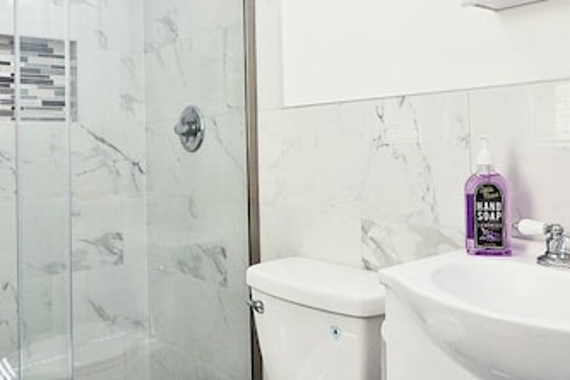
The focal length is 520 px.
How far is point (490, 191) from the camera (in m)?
1.012
